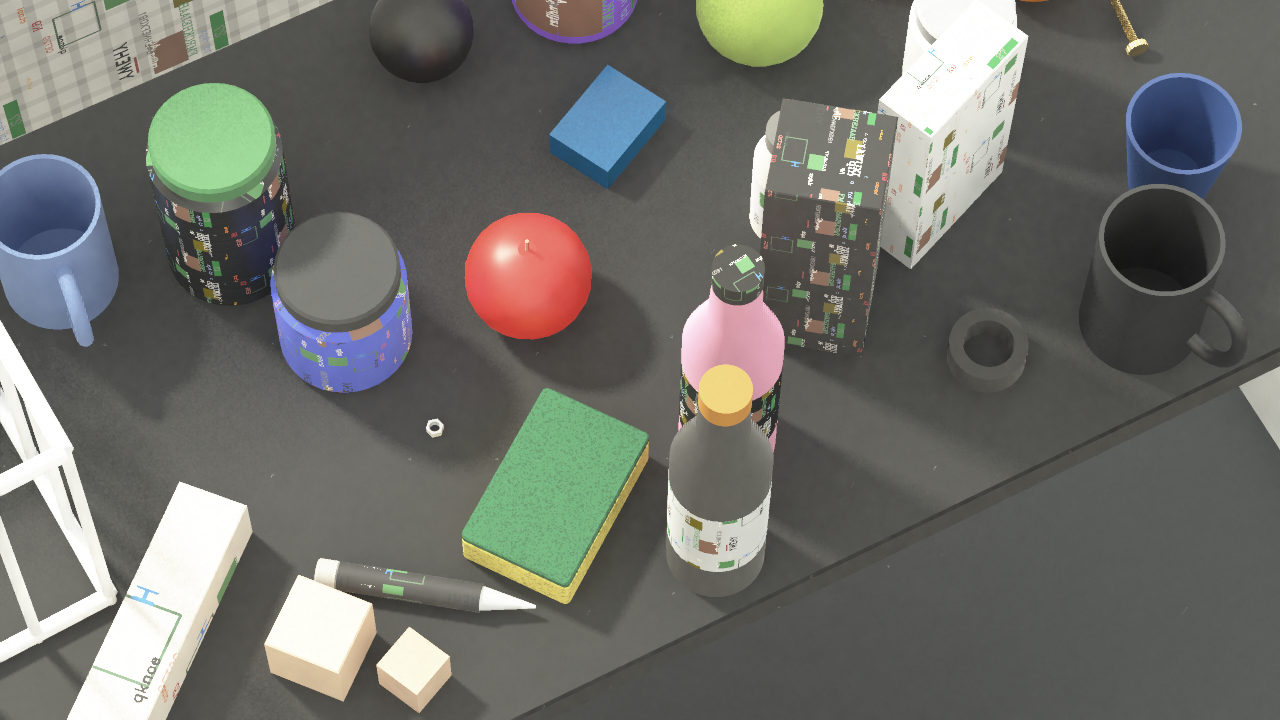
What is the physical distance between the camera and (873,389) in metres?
2.365

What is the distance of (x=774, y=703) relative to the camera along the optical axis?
318.2 cm

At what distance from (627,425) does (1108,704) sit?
0.985m

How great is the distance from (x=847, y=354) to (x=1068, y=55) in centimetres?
26.2

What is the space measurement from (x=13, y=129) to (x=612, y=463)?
755 mm

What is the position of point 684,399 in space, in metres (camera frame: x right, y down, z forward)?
(0.026, 0.023, 2.270)

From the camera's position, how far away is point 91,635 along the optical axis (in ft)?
7.515

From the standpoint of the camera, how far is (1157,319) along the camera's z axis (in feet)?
7.550

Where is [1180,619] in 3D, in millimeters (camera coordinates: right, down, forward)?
(455, 219, 3217)

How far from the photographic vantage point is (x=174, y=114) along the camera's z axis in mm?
2275

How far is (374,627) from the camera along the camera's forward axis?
228.1 cm

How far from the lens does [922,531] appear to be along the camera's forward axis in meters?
2.339

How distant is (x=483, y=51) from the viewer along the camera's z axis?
8.098 feet

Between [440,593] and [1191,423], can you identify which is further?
[1191,423]

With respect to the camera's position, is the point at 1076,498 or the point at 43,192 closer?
the point at 43,192

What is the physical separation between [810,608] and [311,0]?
2.278 ft

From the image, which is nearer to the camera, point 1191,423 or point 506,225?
point 506,225

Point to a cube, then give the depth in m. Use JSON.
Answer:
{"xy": [320, 638], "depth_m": 2.240}
